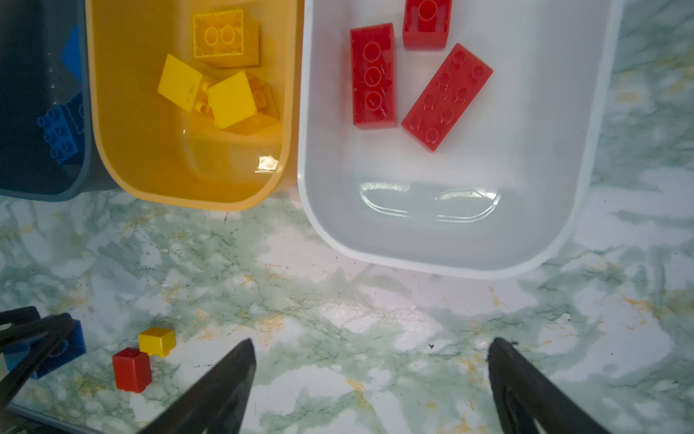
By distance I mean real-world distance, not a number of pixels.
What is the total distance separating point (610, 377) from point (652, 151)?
0.536ft

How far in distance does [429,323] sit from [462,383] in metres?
0.058

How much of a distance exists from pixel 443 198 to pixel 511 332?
0.118 metres

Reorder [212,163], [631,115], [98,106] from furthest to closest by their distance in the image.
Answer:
[212,163]
[98,106]
[631,115]

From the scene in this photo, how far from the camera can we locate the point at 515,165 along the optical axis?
178mm

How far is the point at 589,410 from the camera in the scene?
187mm

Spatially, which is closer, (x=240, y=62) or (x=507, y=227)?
(x=507, y=227)

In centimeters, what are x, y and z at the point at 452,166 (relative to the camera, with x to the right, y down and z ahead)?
(8.5, -3.8, 19.2)

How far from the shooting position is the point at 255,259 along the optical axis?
260 millimetres

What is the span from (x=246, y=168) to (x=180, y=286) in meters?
0.151

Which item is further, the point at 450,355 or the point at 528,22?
the point at 450,355

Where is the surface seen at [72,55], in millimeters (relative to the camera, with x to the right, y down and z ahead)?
(-264, -147, 265)

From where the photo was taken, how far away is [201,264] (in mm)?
281

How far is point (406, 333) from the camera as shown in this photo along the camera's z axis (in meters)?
0.224

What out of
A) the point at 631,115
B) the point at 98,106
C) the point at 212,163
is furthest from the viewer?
the point at 212,163

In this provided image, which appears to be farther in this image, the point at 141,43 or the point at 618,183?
the point at 141,43

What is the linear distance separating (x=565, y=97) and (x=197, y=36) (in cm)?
27.5

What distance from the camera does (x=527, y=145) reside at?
0.172 m

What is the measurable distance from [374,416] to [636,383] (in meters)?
0.215

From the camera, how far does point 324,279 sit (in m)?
0.241

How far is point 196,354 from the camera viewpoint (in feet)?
0.978

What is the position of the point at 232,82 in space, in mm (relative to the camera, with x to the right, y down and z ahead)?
(-88, -98, 201)

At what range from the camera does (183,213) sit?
27.9 centimetres
